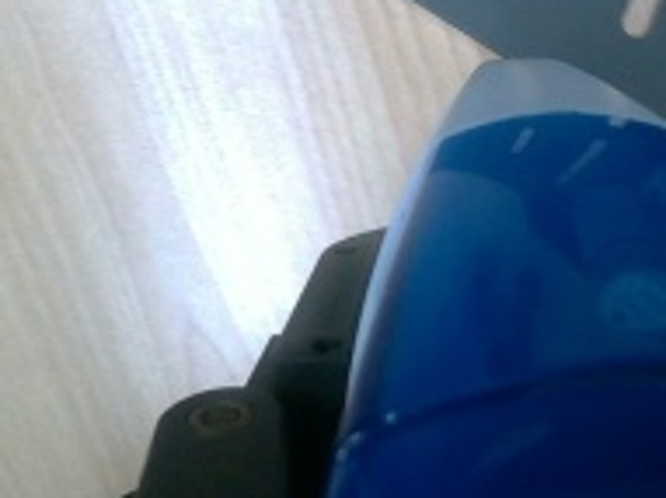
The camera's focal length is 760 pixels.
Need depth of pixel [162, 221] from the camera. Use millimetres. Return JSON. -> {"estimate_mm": 225}
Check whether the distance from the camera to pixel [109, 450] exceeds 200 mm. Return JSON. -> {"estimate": true}
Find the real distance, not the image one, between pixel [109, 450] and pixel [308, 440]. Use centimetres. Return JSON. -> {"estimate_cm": 16.9}
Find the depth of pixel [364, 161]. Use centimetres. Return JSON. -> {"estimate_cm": 21.2}
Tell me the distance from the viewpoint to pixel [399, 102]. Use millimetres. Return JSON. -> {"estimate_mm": 207}
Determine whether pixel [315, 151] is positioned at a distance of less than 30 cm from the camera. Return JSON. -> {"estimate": true}
